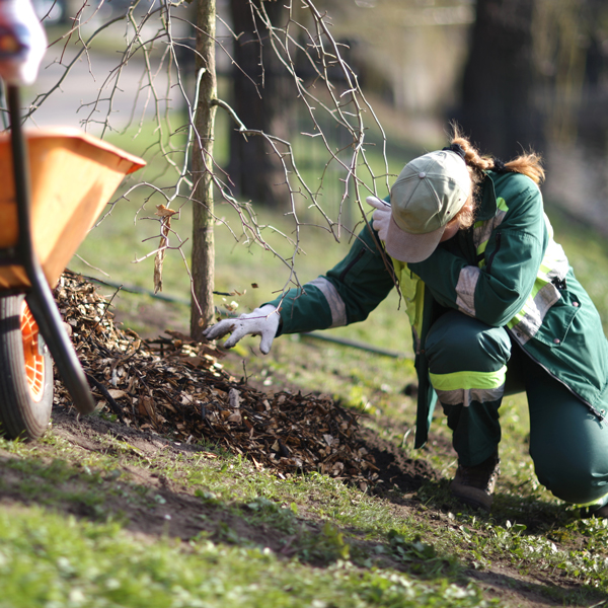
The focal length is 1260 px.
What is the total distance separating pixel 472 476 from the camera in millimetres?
5664

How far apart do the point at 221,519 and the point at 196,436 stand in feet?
4.31

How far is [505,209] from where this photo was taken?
17.5ft

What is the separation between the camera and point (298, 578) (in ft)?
11.3

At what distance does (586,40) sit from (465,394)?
12689 mm

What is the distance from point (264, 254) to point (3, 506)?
1165cm

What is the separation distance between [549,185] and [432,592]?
897 inches

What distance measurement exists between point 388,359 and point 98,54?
138 ft

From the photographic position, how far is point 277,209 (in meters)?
17.6

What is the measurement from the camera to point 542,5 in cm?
1797

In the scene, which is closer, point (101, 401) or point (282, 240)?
point (101, 401)

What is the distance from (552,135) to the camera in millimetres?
19906

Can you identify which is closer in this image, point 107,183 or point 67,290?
point 107,183

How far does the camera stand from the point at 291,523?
13.9 ft

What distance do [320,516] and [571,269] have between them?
87.5 inches

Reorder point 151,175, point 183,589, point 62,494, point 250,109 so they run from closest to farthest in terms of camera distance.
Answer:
point 183,589, point 62,494, point 250,109, point 151,175

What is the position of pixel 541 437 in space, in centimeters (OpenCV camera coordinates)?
(105, 59, 557)

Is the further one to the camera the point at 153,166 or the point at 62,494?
the point at 153,166

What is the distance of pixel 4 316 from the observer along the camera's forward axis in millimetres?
3969

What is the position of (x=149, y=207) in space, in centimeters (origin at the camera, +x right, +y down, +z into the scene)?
(-200, -125, 1627)

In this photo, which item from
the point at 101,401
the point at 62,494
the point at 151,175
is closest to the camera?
the point at 62,494

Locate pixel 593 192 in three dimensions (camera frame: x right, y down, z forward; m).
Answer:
(6.02, -2.33, 26.19)

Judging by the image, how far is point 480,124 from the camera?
67.8 ft
